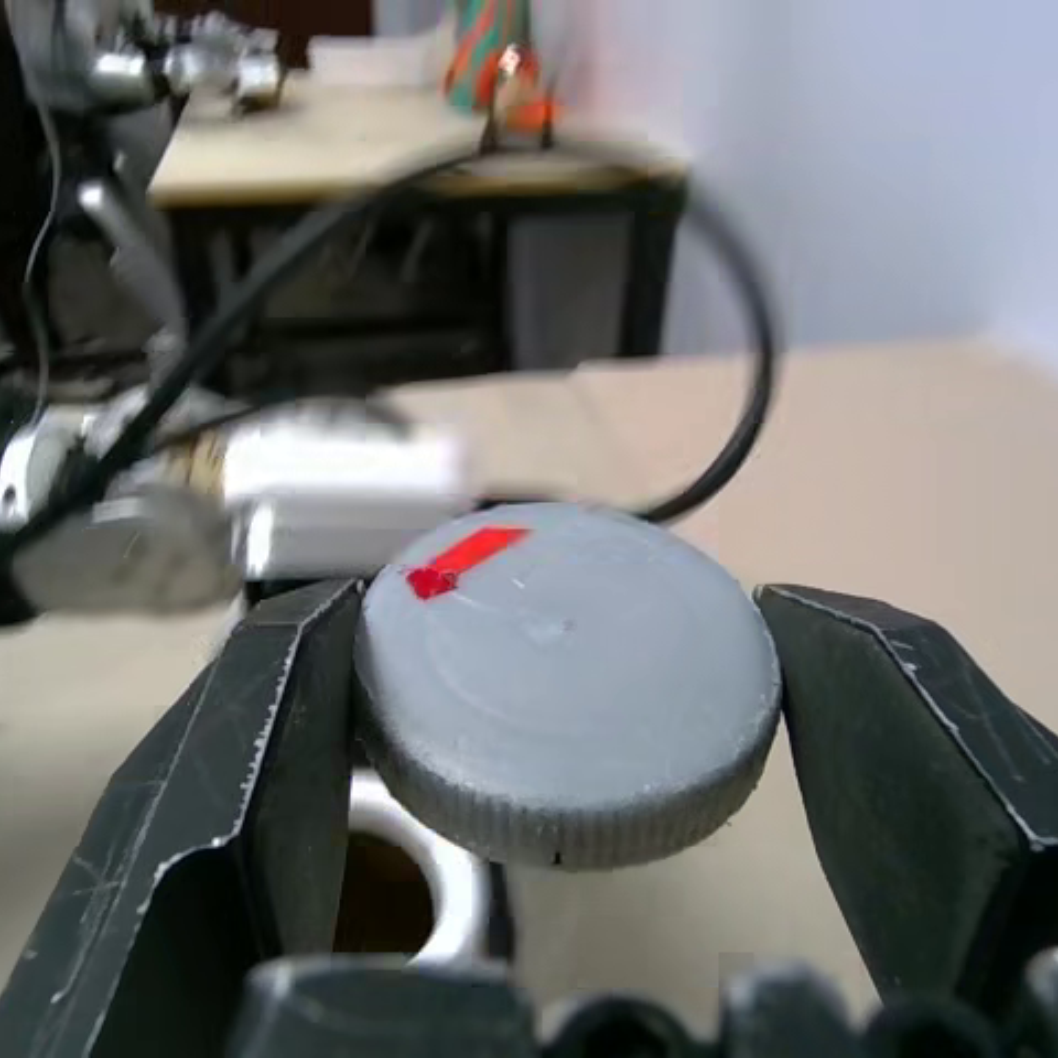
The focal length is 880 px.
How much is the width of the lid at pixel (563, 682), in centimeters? The lid at pixel (563, 682): about 4.5 centimeters.
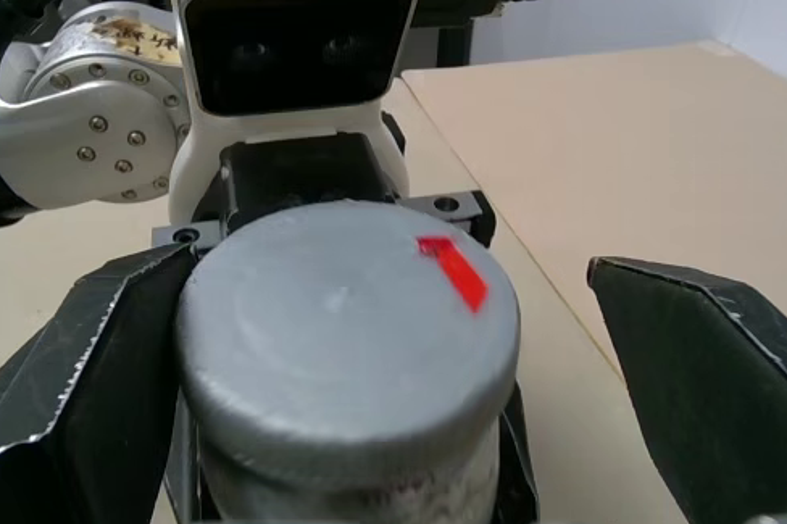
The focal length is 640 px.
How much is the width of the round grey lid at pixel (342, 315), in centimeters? The round grey lid at pixel (342, 315): about 4.2 centimeters.
